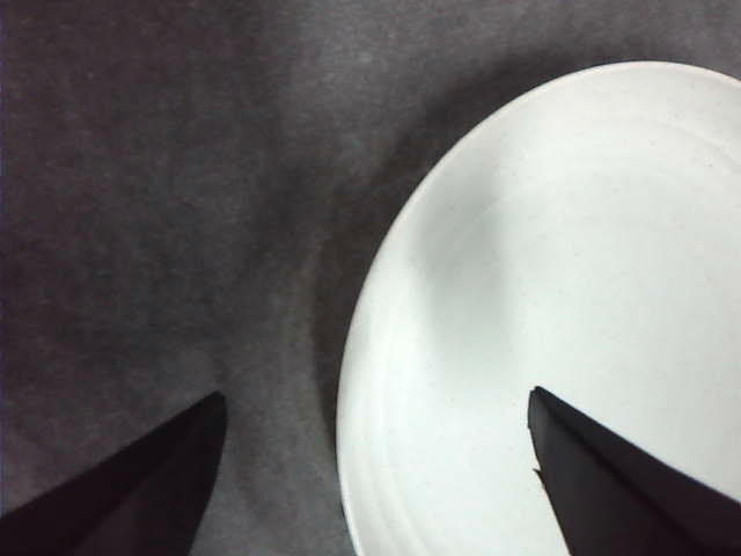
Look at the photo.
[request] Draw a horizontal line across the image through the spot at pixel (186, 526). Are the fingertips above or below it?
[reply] above
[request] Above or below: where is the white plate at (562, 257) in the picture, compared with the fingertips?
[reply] above
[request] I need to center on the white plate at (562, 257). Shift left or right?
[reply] right
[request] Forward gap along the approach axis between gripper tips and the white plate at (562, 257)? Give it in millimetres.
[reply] 59
